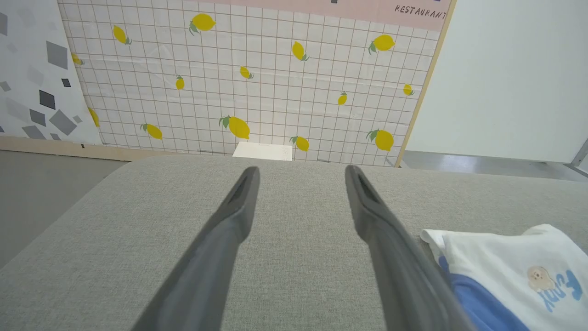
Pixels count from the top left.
Q1. In terms of distance to the camera, which is greater: pixel (451, 227) or pixel (335, 268)?
A1. Pixel (451, 227)

Q2. Which one is more in the foreground, pixel (87, 205) or pixel (484, 77)?
A2. Pixel (87, 205)

Q3. Depth to pixel (341, 246), please.
A3. 9.8 inches

Q4. From this vantage point, how far off is pixel (224, 88)?
A4. 32.6 inches

Q5. Is pixel (147, 212) less than 8 inches from the camera?
A5. No

Q6. Please give distance of pixel (484, 77) from pixel (87, 205).
A6. 53.9 inches

Q7. Can you estimate how far pixel (341, 246) is from pixel (147, 212)?
A7. 9.5 inches

